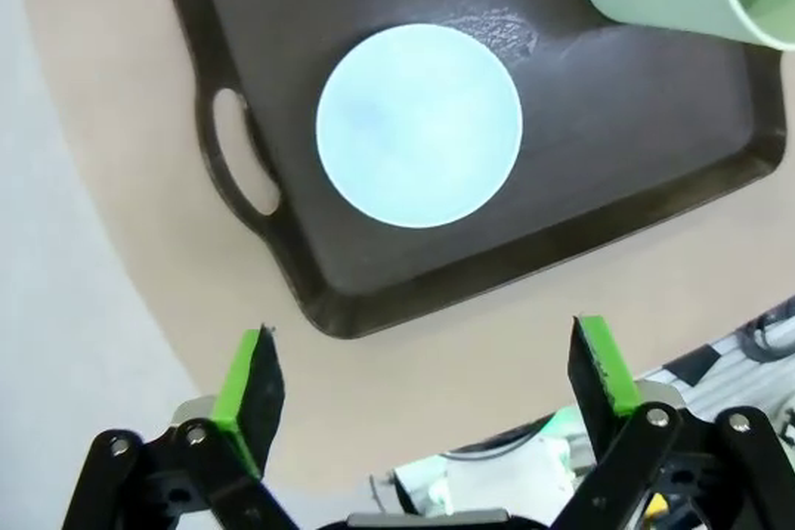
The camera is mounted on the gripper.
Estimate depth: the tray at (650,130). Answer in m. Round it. about 0.38m
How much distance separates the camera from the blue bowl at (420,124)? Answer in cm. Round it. about 30cm
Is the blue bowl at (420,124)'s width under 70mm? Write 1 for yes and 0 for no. 0
